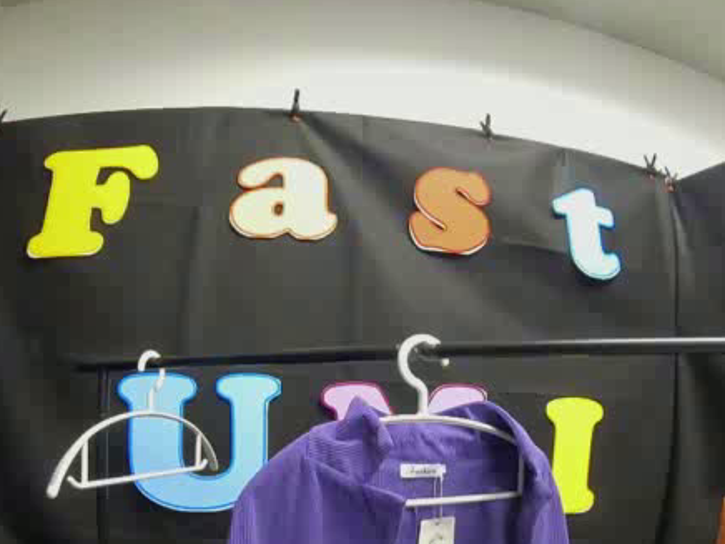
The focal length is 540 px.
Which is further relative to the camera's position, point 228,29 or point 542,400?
point 228,29

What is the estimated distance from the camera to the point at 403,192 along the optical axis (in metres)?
1.242

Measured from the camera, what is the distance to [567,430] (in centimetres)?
110.3

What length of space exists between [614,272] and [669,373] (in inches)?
12.71

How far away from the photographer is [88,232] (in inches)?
41.78

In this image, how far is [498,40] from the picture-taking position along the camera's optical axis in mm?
1660

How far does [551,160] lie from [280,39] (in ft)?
2.770

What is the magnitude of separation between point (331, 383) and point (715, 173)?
124.4 centimetres

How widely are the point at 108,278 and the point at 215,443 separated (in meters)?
0.457

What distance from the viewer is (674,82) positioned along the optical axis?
1.719 m

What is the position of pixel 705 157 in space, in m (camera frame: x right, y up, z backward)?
(1.200, 0.547, -1.574)

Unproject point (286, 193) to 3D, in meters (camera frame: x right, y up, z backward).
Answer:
(-0.165, 0.205, -1.189)

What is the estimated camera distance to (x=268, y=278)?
1113mm

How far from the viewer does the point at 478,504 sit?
0.554 metres

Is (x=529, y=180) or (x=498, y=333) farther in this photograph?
(x=529, y=180)

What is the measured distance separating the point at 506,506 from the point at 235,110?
1146 millimetres

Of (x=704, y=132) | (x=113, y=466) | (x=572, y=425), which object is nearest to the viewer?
(x=113, y=466)

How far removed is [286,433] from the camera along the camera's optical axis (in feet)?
3.308

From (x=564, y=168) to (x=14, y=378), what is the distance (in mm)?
1445

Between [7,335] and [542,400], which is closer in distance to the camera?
[7,335]

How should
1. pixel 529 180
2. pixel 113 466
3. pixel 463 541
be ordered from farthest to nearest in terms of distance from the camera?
pixel 529 180 → pixel 113 466 → pixel 463 541

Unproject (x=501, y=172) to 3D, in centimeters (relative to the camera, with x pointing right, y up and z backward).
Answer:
(34.9, 30.0, -130.9)

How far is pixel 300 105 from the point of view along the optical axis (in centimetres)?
130.2
